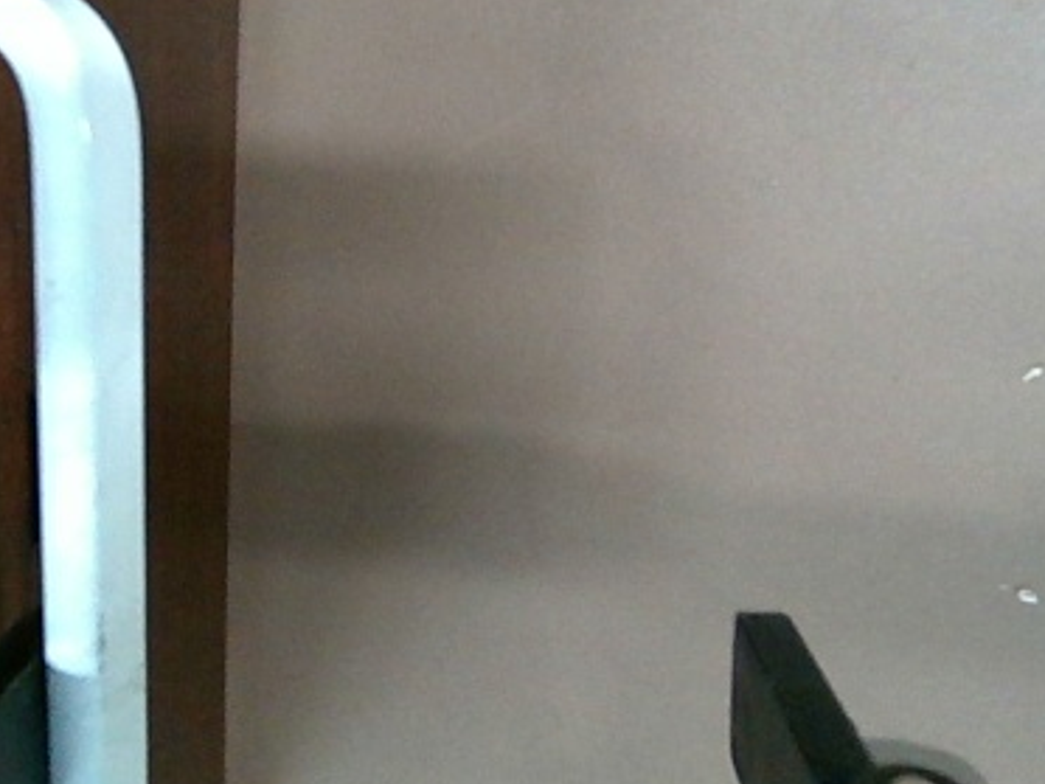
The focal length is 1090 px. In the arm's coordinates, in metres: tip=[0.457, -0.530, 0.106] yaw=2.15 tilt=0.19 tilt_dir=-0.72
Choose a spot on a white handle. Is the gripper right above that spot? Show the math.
White handle: pixel (63, 54)
Where the gripper would land: (523, 436)
Error right in the image ≈ -0.032 m
Error up in the image ≈ 0.092 m
Image right, in the arm's axes = (cos(yaw), sin(yaw)) = (cos(2.15), sin(2.15)) = (-0.547, 0.837)
Image up, in the arm's axes = (-sin(yaw), cos(yaw)) = (-0.837, -0.547)
Move = error right × image right + error up × image up = -0.032 × (-0.547, 0.837) + 0.092 × (-0.837, -0.547) = (-0.059, -0.077) m
Goal = tip + move = (0.457, -0.530) + (-0.059, -0.077) = (0.398, -0.607) m
Distance to move = √((-0.059)² + (-0.077)²) = 0.097 m
Lined up (within 0.02 m)? 0.097 ≥ 0.02, so no
